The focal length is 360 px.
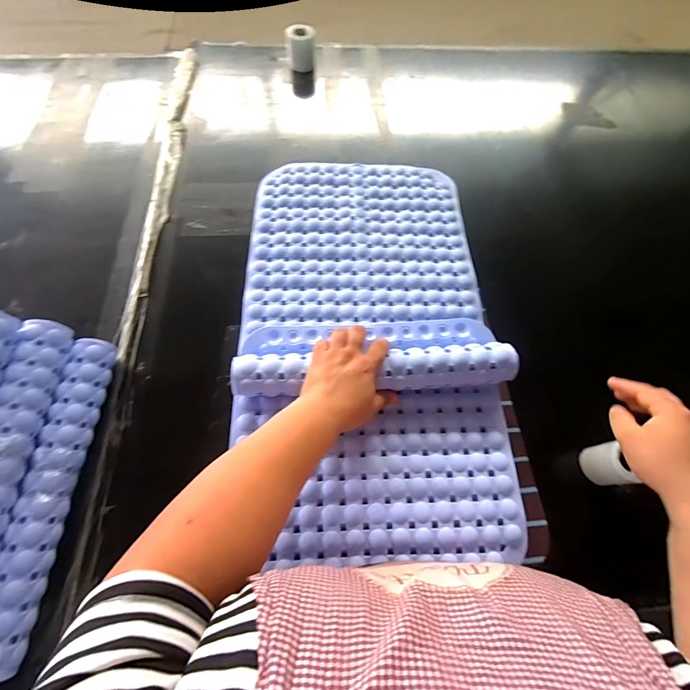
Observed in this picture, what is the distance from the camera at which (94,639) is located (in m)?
0.218

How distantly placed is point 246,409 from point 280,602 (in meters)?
0.282

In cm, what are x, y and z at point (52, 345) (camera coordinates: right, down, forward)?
(-38.5, 0.1, 47.5)

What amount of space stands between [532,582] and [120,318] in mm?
626

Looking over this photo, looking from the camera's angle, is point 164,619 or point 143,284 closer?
point 164,619

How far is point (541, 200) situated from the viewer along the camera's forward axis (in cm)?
81.1

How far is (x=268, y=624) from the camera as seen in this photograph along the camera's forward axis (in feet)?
0.687

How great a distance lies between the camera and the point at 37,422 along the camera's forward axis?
1.457 ft

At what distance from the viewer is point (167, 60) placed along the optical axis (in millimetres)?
902

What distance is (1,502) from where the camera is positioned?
39.8 cm

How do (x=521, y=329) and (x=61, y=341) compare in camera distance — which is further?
(x=521, y=329)

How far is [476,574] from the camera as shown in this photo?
0.280m

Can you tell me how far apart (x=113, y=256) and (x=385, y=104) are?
67.4 centimetres

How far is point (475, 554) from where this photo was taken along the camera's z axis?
42.5cm

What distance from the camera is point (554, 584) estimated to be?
10.54 inches

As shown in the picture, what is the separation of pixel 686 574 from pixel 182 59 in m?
1.259

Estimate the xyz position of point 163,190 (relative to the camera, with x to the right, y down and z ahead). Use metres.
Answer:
(-0.346, -0.296, 0.688)

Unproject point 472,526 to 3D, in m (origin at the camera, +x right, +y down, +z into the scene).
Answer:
(0.154, 0.218, 0.434)

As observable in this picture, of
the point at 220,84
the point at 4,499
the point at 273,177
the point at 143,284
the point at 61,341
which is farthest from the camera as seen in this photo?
the point at 220,84

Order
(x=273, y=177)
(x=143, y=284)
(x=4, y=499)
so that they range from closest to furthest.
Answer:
(x=4, y=499) < (x=143, y=284) < (x=273, y=177)

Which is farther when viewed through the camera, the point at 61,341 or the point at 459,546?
the point at 61,341

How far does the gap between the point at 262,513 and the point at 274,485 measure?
0.025m

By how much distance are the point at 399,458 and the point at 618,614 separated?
0.825ft
